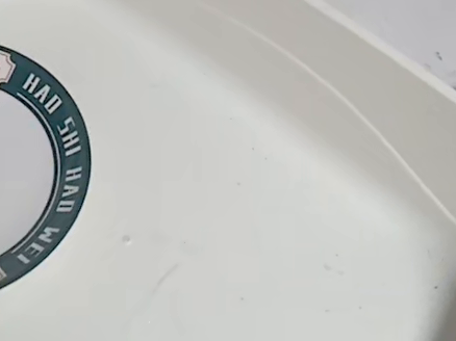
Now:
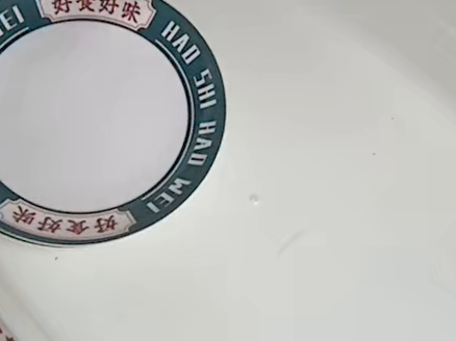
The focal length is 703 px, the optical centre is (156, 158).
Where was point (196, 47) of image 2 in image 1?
[58, 96]
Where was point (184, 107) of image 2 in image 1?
[50, 156]
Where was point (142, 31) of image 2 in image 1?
[2, 86]
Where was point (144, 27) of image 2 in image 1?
[4, 81]
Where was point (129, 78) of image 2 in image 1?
out of view
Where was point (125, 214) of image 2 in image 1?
out of view
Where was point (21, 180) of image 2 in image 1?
out of view
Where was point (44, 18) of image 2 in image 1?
out of view
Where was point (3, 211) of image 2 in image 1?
out of view
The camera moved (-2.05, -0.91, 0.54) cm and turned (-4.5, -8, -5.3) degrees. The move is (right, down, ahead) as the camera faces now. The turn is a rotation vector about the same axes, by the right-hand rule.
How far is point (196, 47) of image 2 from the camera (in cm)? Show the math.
In image 1: (58, 96)
Lens distortion: small, but non-square pixels can throw off triangulation
Depth ≈ 45.1 cm
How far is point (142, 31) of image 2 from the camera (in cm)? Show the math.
In image 1: (2, 86)
Lens distortion: small, but non-square pixels can throw off triangulation
Depth ≈ 46.2 cm
